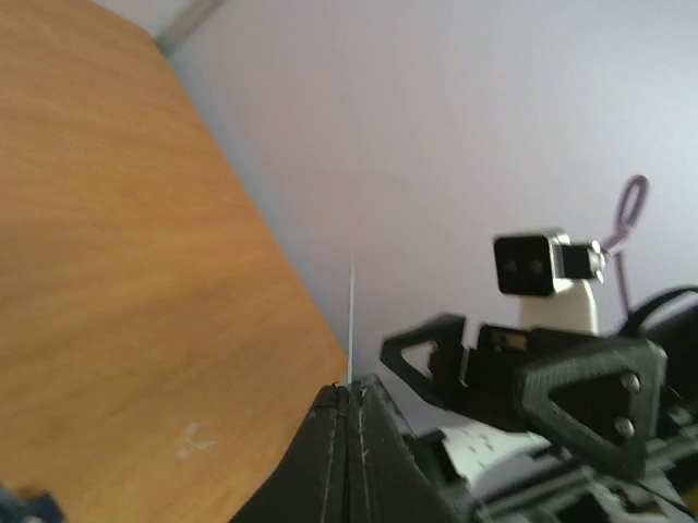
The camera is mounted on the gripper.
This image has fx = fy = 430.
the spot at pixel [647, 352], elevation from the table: 33 cm
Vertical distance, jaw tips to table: 26 cm
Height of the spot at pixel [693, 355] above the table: 36 cm
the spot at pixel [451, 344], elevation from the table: 24 cm
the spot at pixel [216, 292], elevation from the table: 0 cm
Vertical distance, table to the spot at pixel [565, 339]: 31 cm
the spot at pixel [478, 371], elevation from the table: 25 cm
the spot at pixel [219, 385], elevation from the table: 0 cm
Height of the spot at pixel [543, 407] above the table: 28 cm
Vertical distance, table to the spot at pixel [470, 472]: 16 cm
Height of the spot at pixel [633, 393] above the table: 32 cm
